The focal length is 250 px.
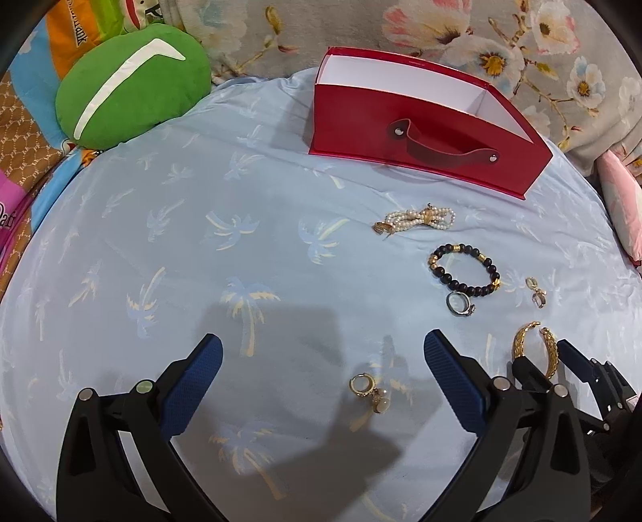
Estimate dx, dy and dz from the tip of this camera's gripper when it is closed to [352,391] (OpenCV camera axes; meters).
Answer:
(0.019, 0.043, 0.001)

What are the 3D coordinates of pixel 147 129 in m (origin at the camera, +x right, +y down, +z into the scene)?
(-0.334, -0.252, 0.337)

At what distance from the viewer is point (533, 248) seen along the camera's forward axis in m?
0.212

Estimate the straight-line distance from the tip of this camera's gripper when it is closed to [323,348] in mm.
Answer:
26

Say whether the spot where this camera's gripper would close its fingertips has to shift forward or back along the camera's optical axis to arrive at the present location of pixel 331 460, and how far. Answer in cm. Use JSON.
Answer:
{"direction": "back", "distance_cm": 2.5}

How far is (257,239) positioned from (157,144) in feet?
0.932

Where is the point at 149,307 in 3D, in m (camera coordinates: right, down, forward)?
(-0.129, 0.035, 0.152)

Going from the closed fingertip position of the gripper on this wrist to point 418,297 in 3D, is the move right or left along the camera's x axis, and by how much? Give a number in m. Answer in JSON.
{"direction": "right", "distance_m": 0.072}

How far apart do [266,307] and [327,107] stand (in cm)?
20.6

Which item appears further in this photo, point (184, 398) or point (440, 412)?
point (440, 412)

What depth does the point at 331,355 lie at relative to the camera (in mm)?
144

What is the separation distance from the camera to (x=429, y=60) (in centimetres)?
35.8

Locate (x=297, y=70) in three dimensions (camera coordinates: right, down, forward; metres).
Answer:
(-0.052, -0.413, 0.421)

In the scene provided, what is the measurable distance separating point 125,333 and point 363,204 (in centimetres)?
23.0

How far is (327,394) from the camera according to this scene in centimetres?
13.0

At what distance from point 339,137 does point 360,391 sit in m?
0.251

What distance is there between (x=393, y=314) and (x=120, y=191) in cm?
33.9

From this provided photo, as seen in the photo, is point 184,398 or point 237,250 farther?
point 237,250

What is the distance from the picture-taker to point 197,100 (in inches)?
15.73

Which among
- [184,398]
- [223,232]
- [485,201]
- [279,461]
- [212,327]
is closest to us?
[184,398]

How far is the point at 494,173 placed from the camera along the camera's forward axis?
0.827 feet

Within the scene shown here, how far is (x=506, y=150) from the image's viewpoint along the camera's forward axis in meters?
0.218

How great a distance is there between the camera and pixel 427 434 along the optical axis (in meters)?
0.114

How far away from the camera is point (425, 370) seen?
5.48 inches

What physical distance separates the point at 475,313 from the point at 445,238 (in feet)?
0.247

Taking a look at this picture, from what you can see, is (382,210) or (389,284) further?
(382,210)

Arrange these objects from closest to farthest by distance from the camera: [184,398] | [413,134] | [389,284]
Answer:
[184,398] → [389,284] → [413,134]
